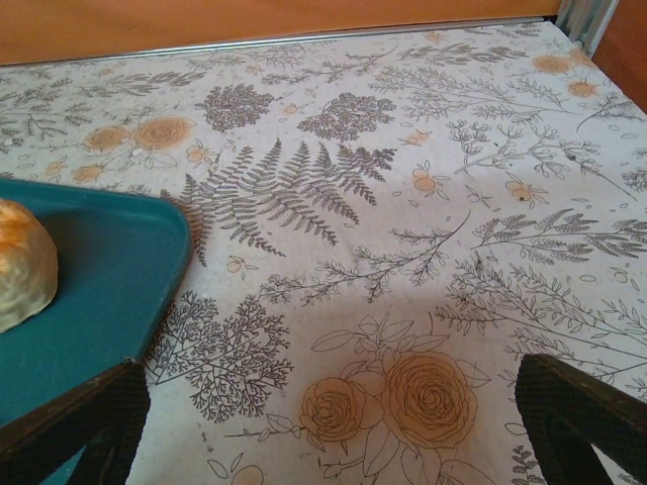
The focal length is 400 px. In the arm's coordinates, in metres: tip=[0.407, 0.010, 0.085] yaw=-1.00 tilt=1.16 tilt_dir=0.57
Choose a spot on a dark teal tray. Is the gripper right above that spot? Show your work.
Dark teal tray: pixel (122, 243)
Where the gripper would land: (337, 451)
Gap right in the image ≈ -0.116 m
Gap up in the image ≈ 0.104 m
Image right, in the arm's axes = (cos(yaw), sin(yaw)) = (cos(-1.00), sin(-1.00)) = (0.540, -0.841)
Image up, in the arm's axes = (-sin(yaw), cos(yaw)) = (0.841, 0.540)
Move = gap right × image right + gap up × image up = -0.116 × (0.540, -0.841) + 0.104 × (0.841, 0.540) = (0.025, 0.154) m
New position = tip + move = (0.407, 0.010) + (0.025, 0.154) = (0.432, 0.164) m
Length of the move = √(0.025² + 0.154²) = 0.156 m
Lined up (within 0.02 m)? 0.156 ≥ 0.02, so no
